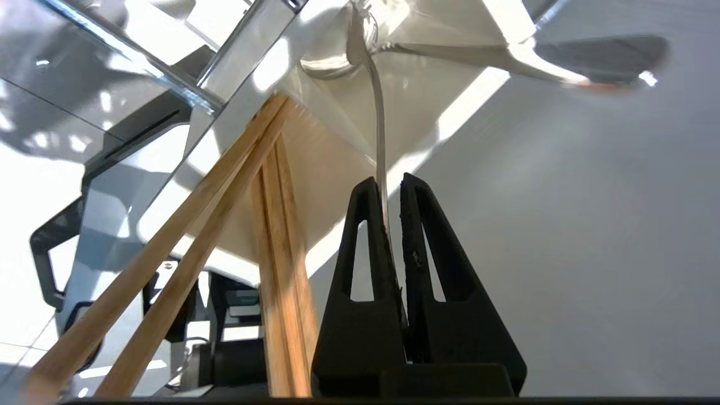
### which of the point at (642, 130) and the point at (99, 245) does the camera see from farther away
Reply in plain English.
The point at (99, 245) is the farther one.

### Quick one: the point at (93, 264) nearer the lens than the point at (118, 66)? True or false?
true

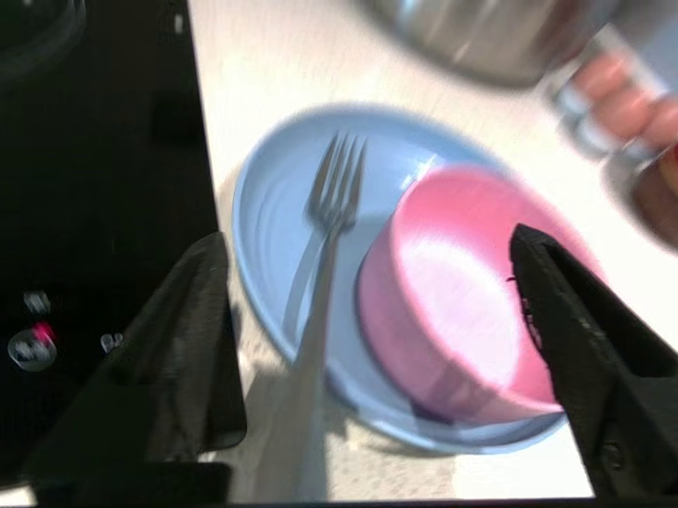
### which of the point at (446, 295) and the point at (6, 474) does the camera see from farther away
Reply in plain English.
The point at (446, 295) is the farther one.

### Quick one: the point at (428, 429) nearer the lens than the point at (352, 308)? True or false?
true

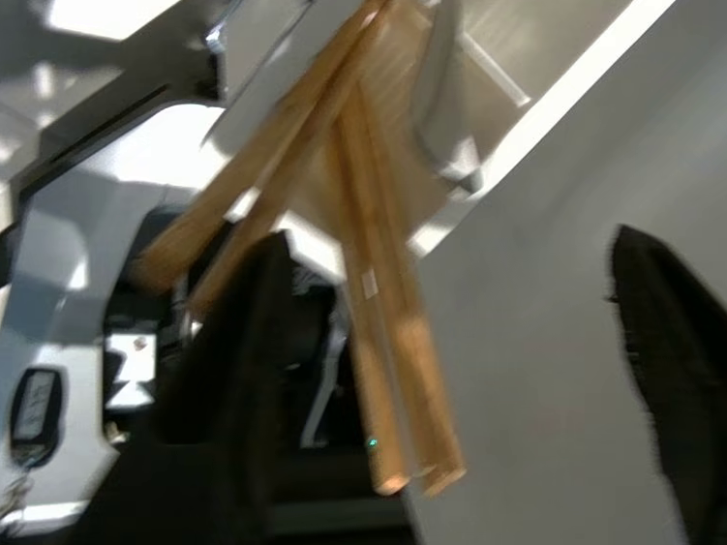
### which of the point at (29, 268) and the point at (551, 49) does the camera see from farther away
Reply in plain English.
The point at (29, 268) is the farther one.

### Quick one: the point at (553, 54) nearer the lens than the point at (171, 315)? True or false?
true

